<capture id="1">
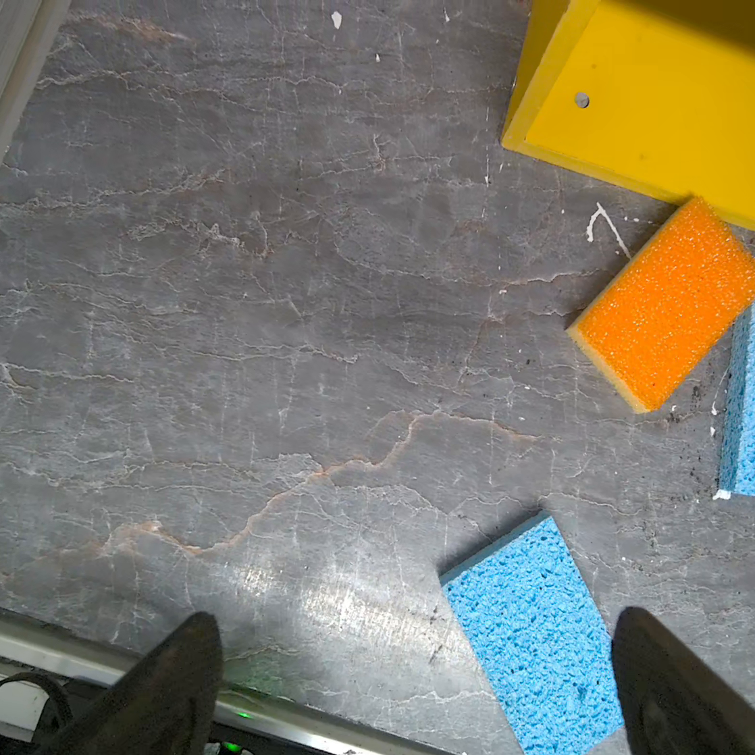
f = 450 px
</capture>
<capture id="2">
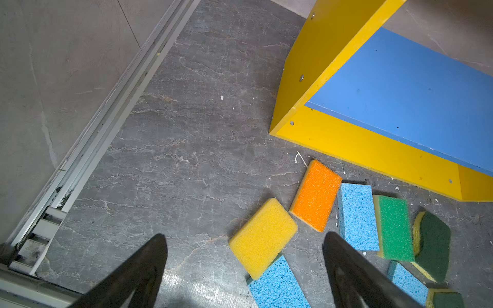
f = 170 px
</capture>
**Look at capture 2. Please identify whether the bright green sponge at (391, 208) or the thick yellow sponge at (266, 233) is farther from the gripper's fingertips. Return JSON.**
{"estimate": "bright green sponge"}

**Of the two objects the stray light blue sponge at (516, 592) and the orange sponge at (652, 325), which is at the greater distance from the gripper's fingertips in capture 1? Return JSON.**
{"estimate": "orange sponge"}

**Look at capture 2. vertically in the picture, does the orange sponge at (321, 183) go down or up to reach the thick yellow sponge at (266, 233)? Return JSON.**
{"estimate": "down"}

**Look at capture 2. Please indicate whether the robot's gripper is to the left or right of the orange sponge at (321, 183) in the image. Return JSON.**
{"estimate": "left"}

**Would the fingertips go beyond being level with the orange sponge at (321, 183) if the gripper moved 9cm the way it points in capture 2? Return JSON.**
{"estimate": false}

